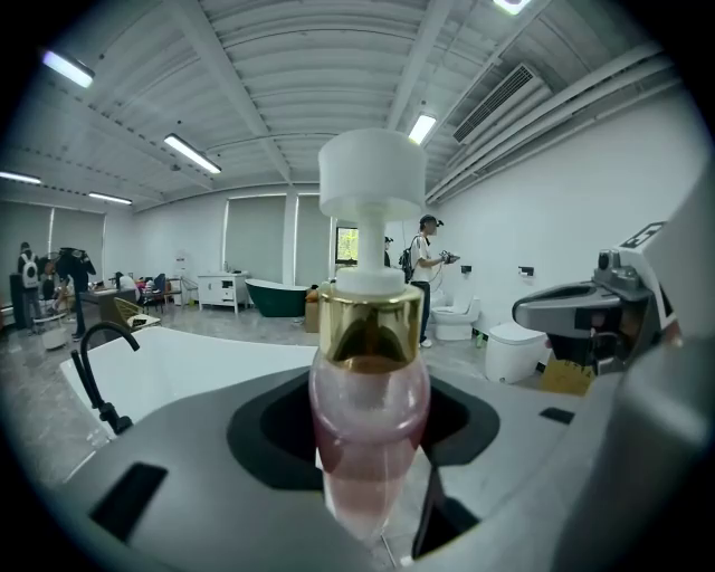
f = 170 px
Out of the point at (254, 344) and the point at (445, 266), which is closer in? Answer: The point at (254, 344), it seems.
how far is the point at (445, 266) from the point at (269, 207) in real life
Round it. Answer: They're about 391 cm apart.
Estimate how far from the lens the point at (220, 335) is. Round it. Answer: It's 194 cm away.
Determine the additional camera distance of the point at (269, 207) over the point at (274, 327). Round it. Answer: Roughly 76 cm.
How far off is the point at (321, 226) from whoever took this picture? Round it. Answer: Depth: 346 cm.
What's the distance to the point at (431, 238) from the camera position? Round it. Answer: I'd estimate 354 cm.
